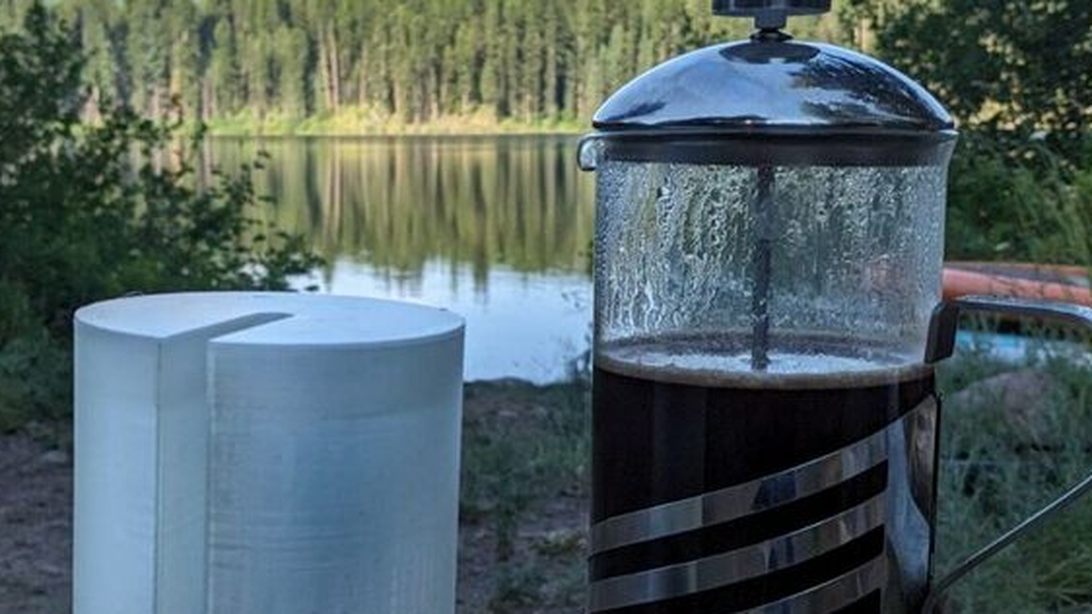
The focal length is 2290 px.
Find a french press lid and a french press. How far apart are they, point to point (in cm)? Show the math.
French press lid: pixel (774, 96), depth ≈ 53.0 cm
French press: pixel (776, 467), depth ≈ 53.8 cm
Gap across the image ≈ 8.6 cm
Depth gap = 53.8 − 53.0 = 0.8 cm
Total distance = √(gap across the image² + depth gap²) = √(8.6² + 0.8²) = 8.6 cm
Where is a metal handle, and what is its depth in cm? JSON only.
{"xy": [986, 552], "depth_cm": 57.5}
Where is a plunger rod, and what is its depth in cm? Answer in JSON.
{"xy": [762, 267], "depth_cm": 59.4}
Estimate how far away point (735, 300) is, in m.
0.601
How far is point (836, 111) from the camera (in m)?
0.527
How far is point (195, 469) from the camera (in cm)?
47.3
